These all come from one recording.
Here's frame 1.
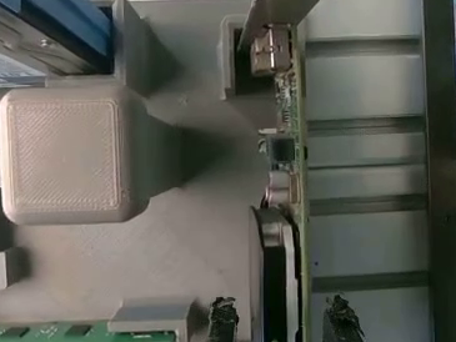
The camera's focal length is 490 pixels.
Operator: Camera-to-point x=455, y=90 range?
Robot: approximately 22.3 centimeters
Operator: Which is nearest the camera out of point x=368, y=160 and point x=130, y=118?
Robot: point x=130, y=118
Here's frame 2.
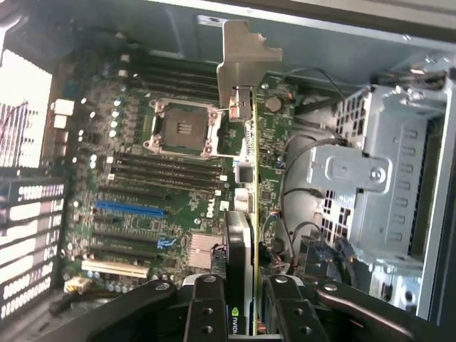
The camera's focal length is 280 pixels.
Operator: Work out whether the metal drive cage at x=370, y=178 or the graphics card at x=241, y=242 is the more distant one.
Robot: the metal drive cage
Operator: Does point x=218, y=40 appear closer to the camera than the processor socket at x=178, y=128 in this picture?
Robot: yes
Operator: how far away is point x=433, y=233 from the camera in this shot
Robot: approximately 23.9 centimeters
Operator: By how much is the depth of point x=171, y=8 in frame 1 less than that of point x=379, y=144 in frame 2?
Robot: 6.2 centimeters
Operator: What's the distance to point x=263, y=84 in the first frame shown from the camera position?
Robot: approximately 22.3 centimeters
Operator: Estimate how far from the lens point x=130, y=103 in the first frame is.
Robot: approximately 10.5 centimeters
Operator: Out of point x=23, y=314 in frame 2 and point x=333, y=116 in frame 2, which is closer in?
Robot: point x=23, y=314 in frame 2
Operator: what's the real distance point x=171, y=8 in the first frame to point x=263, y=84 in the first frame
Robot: approximately 6.3 centimeters
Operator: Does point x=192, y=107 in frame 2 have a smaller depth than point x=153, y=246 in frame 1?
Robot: no
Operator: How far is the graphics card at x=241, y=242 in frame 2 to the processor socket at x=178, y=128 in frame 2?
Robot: approximately 27.5 centimeters
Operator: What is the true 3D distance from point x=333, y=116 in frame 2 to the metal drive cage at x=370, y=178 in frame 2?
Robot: approximately 12.9 centimeters
